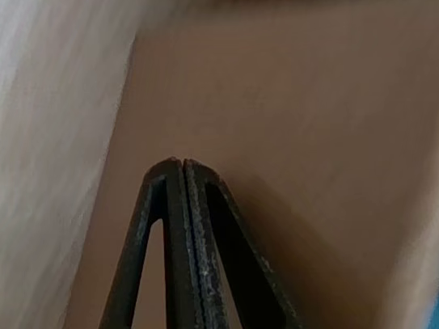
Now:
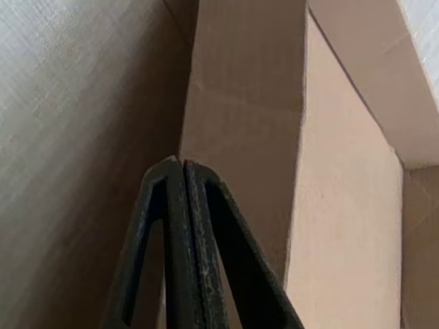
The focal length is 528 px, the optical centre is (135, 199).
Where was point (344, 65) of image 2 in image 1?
out of view
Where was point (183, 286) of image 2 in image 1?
on the gripper
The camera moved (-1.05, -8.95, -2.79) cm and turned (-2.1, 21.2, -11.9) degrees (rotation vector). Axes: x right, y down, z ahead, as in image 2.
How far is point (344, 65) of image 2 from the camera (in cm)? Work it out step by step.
Match in image 1: out of view, so can't triangulate
Estimated depth: about 28.9 cm
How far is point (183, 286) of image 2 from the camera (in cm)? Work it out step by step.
Match in image 1: it moves with the camera, so can't triangulate
Estimated depth: about 9.0 cm
